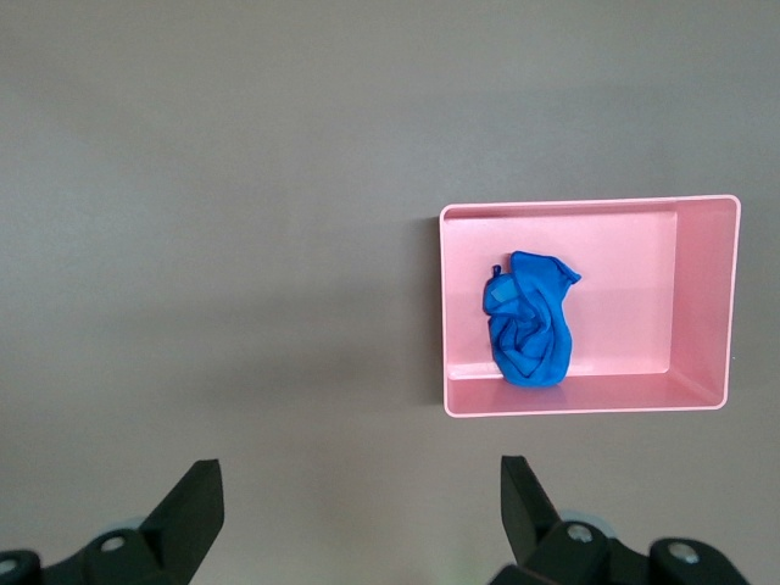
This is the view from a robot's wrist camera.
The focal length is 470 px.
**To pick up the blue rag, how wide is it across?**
9.8 centimetres

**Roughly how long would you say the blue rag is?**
16.7 centimetres

